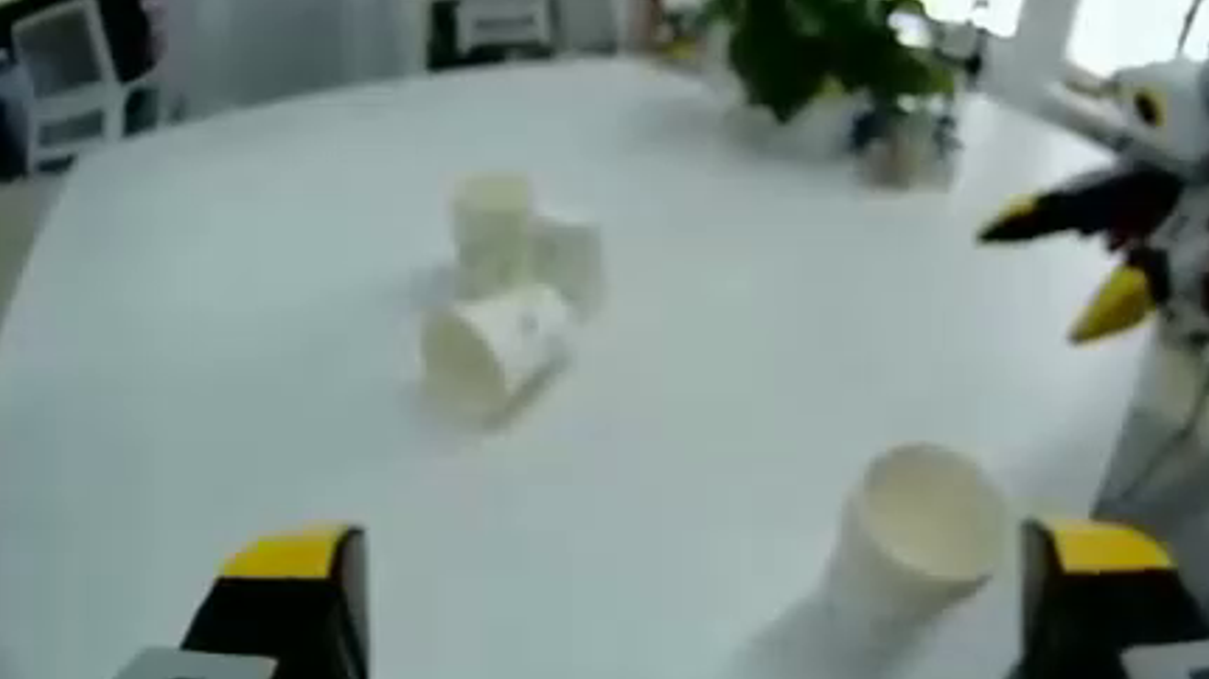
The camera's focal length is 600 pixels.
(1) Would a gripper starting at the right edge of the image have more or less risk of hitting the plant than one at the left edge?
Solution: more
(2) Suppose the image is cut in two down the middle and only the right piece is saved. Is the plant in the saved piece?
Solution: yes
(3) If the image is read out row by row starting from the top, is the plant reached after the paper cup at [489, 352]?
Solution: no
